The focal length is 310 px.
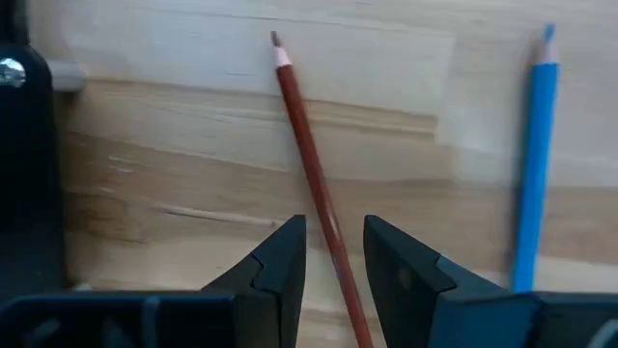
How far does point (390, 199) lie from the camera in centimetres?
14.2

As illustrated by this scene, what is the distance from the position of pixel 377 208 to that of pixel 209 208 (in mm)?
79

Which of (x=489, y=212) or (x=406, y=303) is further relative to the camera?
(x=489, y=212)

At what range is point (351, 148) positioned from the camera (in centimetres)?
13.7

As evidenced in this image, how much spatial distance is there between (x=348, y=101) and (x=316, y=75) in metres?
0.02

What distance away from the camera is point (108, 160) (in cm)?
14.5

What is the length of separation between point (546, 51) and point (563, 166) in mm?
49

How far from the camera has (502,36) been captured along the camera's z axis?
12.3 cm

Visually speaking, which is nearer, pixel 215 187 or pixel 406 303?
pixel 406 303

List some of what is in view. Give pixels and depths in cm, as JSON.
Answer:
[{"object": "red-brown pencil", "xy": [311, 165], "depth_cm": 13.7}, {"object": "blue pencil", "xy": [533, 145], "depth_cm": 12.8}]

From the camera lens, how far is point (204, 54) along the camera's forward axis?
130mm

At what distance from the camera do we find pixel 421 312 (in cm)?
6.5

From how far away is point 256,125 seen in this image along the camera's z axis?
13.7cm

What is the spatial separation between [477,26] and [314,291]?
137 mm

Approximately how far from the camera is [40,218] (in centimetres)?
12.6

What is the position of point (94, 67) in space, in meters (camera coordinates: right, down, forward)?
(-0.094, -0.048, 0.134)

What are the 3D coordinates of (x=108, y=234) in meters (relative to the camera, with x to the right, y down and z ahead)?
(-0.101, 0.029, 0.154)

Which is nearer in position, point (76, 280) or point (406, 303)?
point (406, 303)
